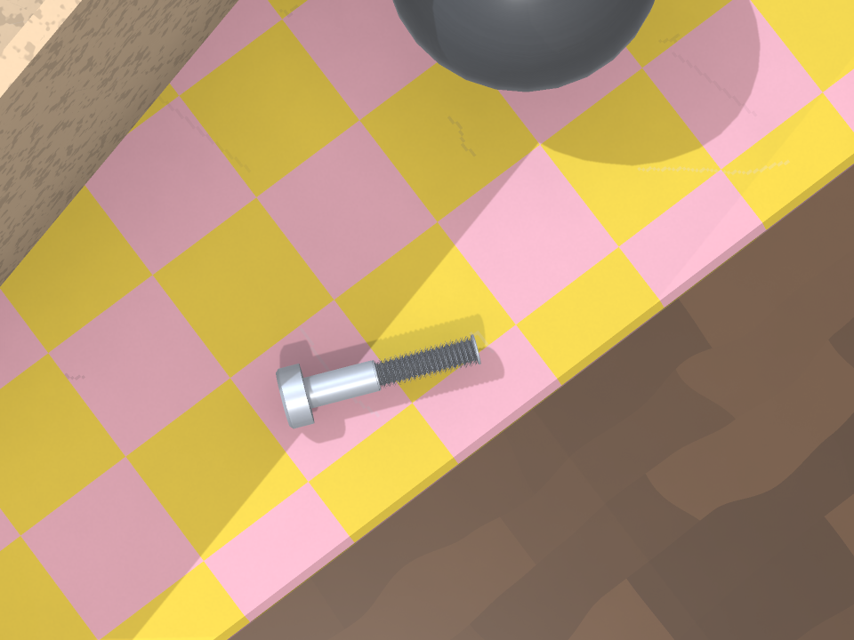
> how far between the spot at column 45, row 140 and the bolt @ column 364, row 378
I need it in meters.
0.101
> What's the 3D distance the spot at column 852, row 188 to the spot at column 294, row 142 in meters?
0.691
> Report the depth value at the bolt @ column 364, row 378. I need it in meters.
0.578
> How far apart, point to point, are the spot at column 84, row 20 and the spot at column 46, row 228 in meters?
0.112
